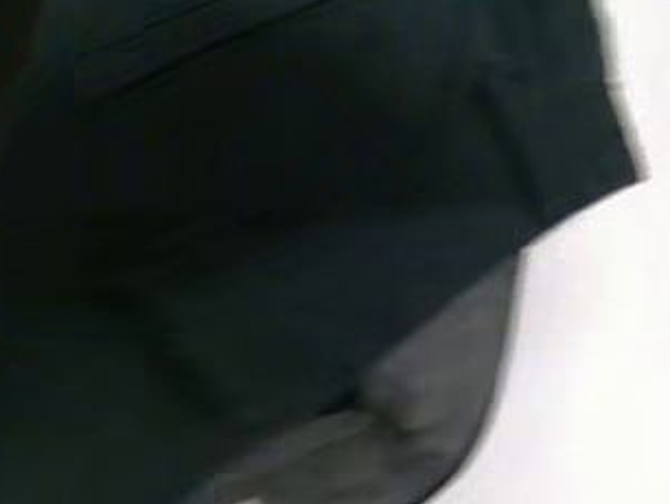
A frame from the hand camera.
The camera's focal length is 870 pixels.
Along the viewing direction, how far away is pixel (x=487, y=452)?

~330 mm

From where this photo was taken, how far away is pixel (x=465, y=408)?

~318 mm

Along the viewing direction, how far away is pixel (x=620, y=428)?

~387 mm

